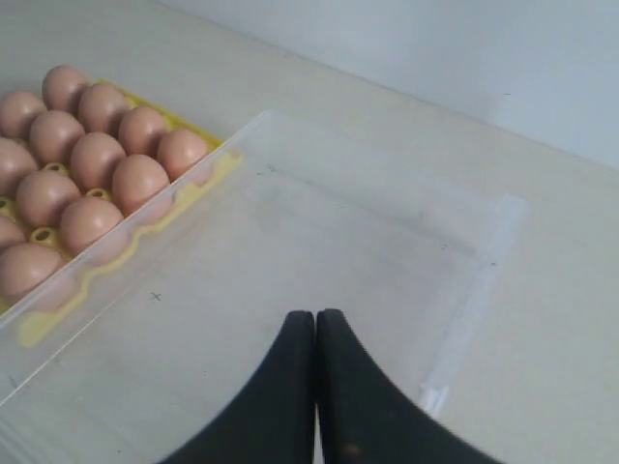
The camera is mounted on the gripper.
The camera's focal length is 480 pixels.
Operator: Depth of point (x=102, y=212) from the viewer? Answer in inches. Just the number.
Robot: 13.3
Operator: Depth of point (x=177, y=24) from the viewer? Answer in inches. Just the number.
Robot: 25.7
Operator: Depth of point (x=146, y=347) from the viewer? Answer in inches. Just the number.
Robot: 13.5
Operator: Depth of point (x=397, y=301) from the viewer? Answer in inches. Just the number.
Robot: 15.1
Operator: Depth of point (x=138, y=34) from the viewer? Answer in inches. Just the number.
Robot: 24.6
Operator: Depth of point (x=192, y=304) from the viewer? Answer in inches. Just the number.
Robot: 14.5
